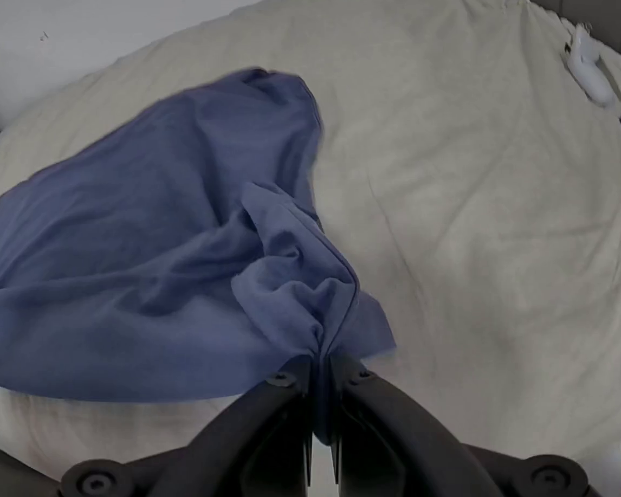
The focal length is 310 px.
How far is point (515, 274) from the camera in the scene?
16.7 cm

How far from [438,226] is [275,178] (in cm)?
13.8

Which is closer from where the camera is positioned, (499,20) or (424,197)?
(424,197)

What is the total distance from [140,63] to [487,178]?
0.839 m

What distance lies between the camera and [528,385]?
0.134 metres

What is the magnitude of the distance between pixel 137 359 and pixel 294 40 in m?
0.497

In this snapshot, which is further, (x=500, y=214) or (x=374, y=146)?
(x=374, y=146)

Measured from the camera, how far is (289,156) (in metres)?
0.267

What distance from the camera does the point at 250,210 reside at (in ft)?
0.717

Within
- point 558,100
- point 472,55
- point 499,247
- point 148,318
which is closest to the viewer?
point 499,247

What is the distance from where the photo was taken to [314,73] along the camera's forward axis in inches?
13.74

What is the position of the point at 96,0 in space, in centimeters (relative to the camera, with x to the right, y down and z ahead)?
(-82.7, -89.9, 70.7)

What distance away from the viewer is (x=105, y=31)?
2.688 feet

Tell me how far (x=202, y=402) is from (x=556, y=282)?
0.248 metres

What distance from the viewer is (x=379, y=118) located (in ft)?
0.905

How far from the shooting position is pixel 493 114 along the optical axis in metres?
0.245

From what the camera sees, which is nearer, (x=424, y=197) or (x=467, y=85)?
(x=424, y=197)

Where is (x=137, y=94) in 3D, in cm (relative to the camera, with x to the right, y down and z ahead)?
(-32.5, -27.7, 46.6)

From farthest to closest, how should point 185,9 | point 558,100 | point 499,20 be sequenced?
point 185,9
point 499,20
point 558,100

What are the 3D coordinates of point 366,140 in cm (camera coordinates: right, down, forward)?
(5.0, -9.7, 26.3)

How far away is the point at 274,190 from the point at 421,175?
11.6 cm

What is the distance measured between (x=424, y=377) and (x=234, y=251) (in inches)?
5.96

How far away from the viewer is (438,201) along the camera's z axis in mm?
210
